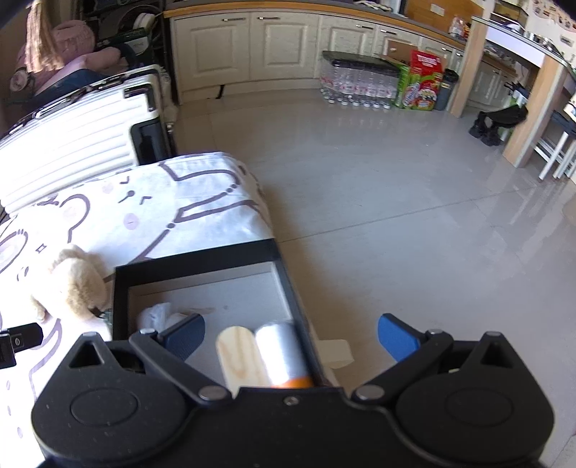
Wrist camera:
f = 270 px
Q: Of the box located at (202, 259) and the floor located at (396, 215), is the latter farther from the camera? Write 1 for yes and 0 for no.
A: 1
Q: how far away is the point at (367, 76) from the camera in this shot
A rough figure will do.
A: That's 105 centimeters.
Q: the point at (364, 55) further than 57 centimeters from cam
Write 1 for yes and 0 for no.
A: 1
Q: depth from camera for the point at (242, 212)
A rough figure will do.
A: 42 centimeters, roughly.
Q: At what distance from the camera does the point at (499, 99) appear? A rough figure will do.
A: The depth is 161 centimeters.
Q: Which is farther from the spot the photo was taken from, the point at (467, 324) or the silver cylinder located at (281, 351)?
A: My answer is the point at (467, 324).
